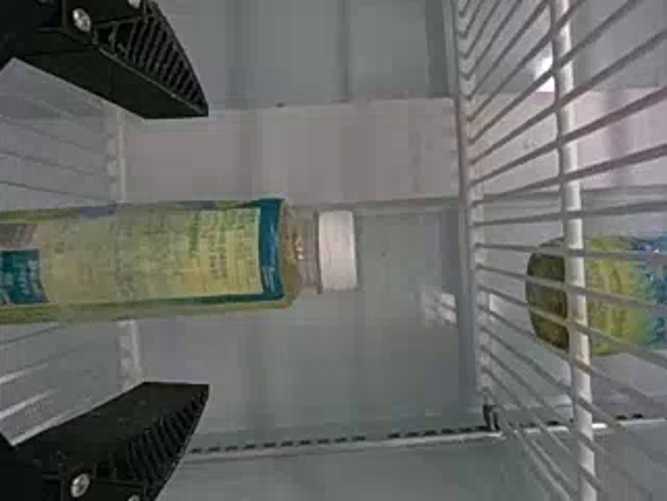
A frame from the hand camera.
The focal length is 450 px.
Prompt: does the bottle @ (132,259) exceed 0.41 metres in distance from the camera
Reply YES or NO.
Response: NO

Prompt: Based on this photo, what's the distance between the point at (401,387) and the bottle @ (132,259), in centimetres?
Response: Somewhere around 25.4 centimetres.

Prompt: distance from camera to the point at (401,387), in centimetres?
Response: Roughly 38.1 centimetres.

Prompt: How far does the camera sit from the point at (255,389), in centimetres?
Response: Estimated at 38.7 centimetres.

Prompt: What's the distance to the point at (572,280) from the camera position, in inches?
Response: Close to 7.9 inches.

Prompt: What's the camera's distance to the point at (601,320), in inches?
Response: Roughly 8.0 inches from the viewpoint.

